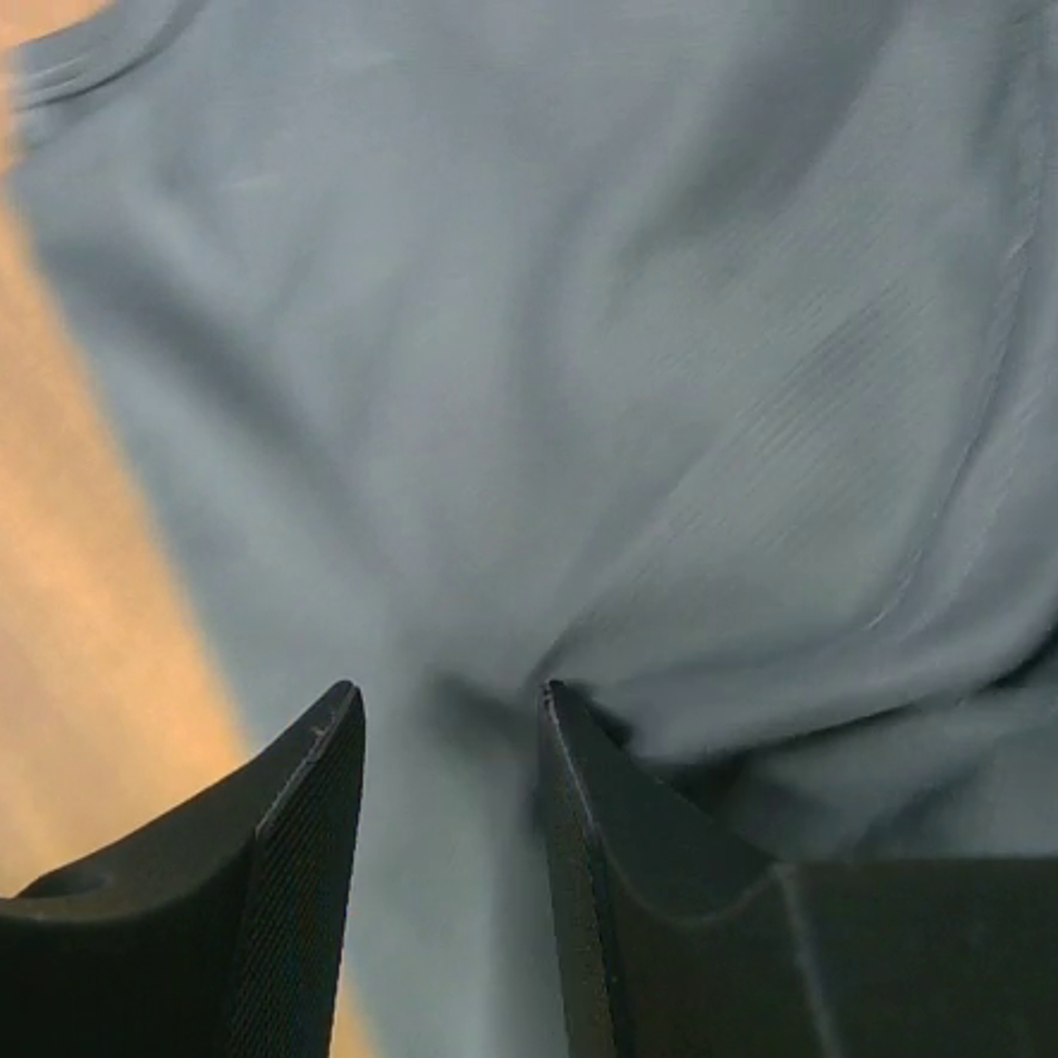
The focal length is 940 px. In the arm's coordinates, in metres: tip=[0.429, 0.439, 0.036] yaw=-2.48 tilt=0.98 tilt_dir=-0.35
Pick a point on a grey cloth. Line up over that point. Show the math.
Grey cloth: pixel (746, 368)
Where the gripper would land: (484, 691)
Offset right in the picture ≈ 0.045 m
Offset up in the picture ≈ 0.048 m
Picture right, in the arm's axes = (cos(yaw), sin(yaw)) = (cos(-2.48), sin(-2.48)) = (-0.789, -0.614)
Picture up, in the arm's axes = (-sin(yaw), cos(yaw)) = (0.614, -0.789)
Move = offset right · picture right + offset up · picture up = 0.045 · (-0.789, -0.614) + 0.048 · (0.614, -0.789) = (-0.006, -0.066) m
Goal = tip + move = (0.429, 0.439) + (-0.006, -0.066) = (0.423, 0.373) m
Distance to move = √((-0.006)² + (-0.066)²) = 0.066 m
Lined up to begin with (within 0.02 m)? 0.066 ≥ 0.02, so no
